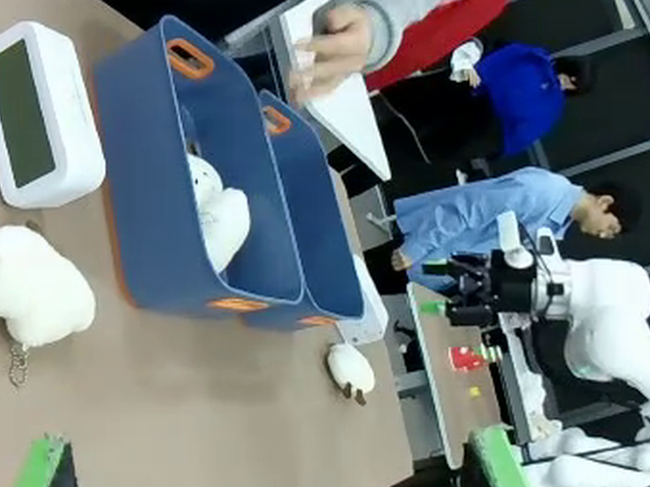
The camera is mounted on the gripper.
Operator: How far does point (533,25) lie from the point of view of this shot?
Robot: 521.0 centimeters
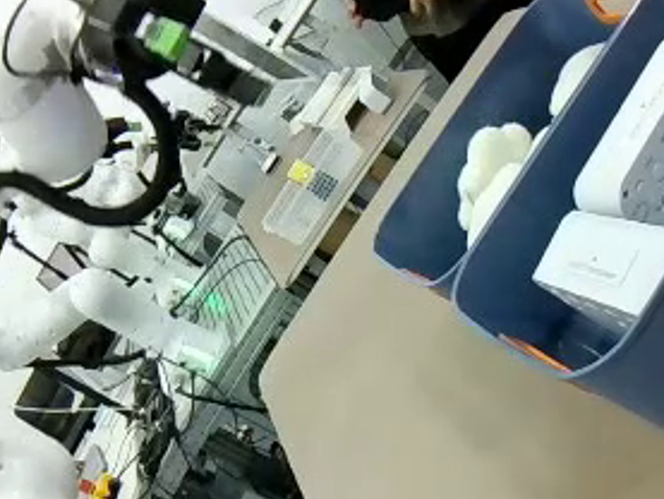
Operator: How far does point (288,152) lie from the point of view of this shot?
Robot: 248.9 centimeters
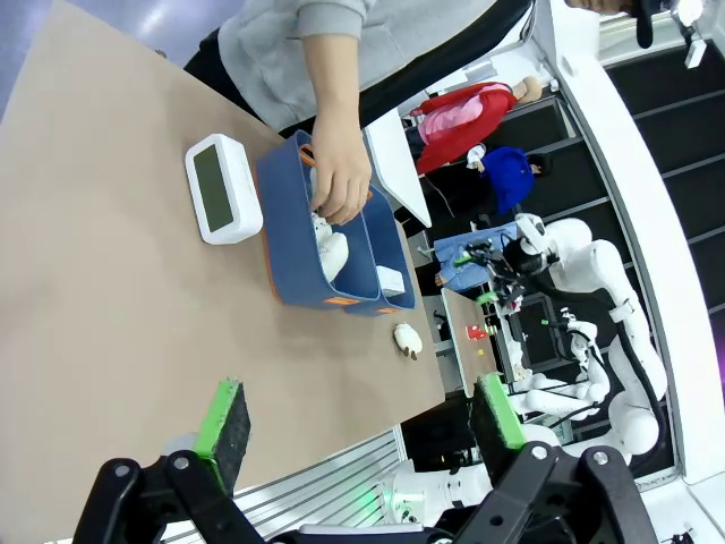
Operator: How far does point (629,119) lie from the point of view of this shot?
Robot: 394.9 centimeters
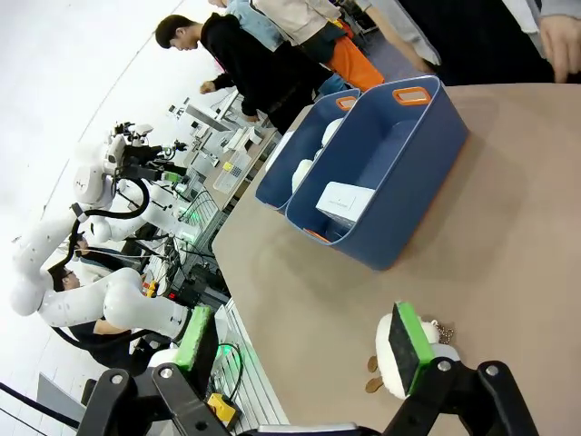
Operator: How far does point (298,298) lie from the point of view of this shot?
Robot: 54.9 centimeters
